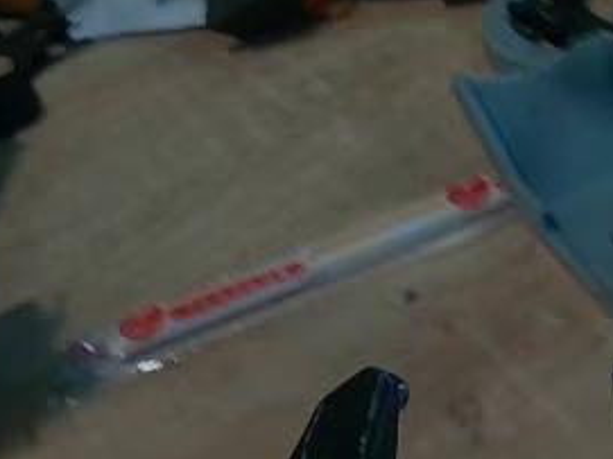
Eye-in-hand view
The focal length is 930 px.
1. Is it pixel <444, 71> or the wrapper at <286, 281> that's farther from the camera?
Pixel <444, 71>
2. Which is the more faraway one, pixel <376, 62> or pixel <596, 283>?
Pixel <376, 62>
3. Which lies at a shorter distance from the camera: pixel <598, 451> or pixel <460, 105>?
Pixel <598, 451>
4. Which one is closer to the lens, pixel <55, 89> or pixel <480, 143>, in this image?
Pixel <480, 143>
